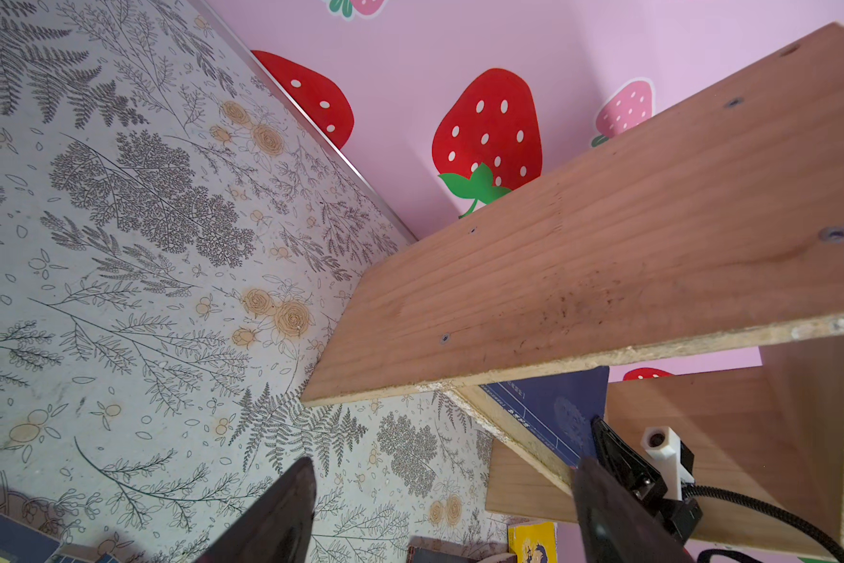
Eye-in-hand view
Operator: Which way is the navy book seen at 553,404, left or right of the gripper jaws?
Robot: It's right for the navy book seen at 553,404.
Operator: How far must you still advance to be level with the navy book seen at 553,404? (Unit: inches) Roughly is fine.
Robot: I'd say 6 inches.
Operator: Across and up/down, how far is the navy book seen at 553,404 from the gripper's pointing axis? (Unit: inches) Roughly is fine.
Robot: You'd move 4 inches to the right and 5 inches down.
